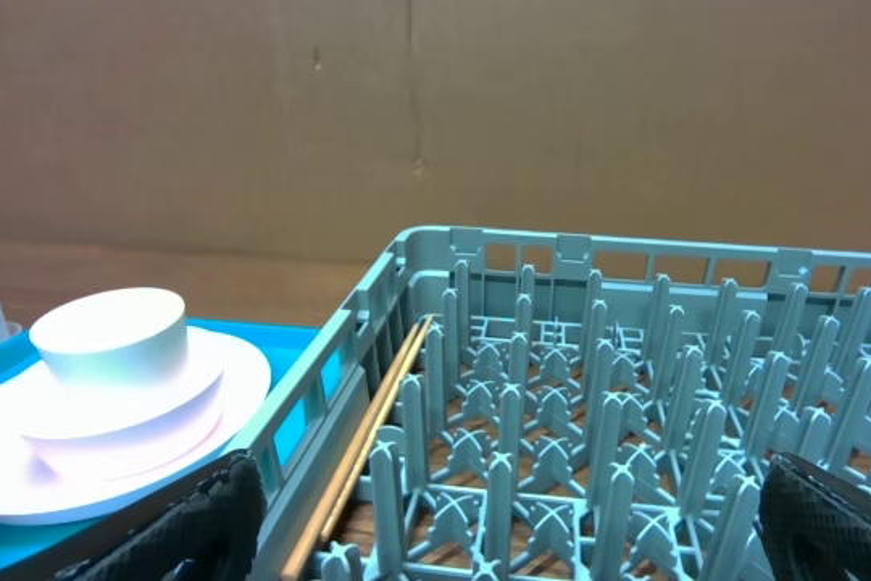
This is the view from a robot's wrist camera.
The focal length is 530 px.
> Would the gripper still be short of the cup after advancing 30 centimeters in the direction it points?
Nope
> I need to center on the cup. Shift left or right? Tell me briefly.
Hmm, left.
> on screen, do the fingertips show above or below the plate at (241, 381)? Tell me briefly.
The fingertips appear below the plate at (241, 381) in the frame.
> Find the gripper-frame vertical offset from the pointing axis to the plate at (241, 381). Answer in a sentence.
Shift 14.5 centimeters down.
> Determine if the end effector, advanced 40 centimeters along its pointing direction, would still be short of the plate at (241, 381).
Nope
